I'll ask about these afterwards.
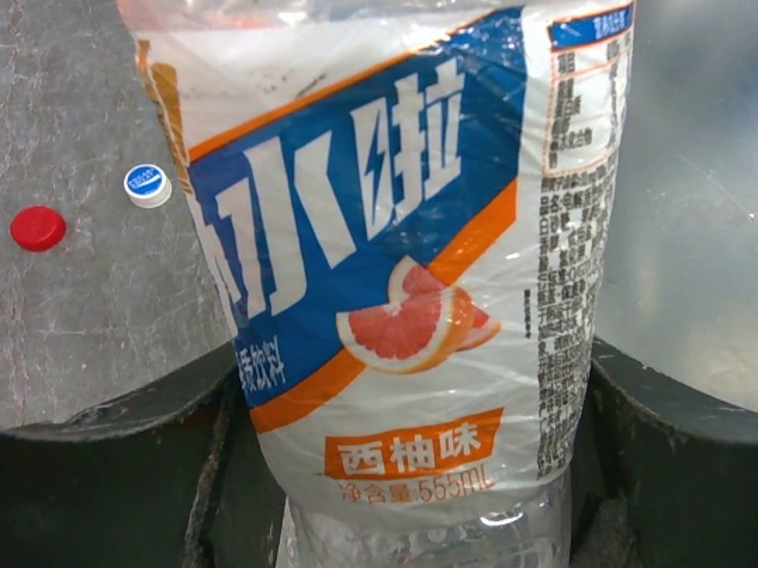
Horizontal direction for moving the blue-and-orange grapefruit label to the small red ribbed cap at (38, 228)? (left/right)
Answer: left
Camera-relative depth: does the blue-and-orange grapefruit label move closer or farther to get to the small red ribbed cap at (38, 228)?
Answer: farther
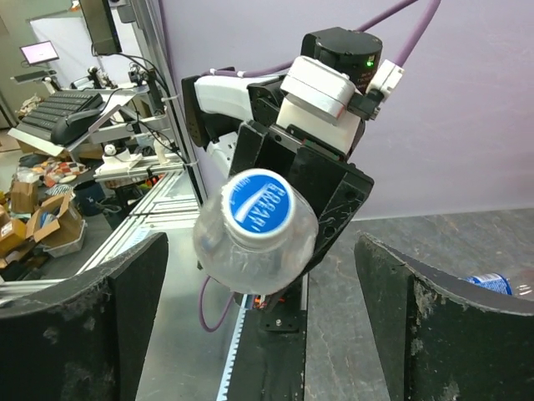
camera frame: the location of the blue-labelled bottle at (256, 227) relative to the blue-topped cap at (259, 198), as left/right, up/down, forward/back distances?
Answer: left by 1mm, down by 11mm, back by 2mm
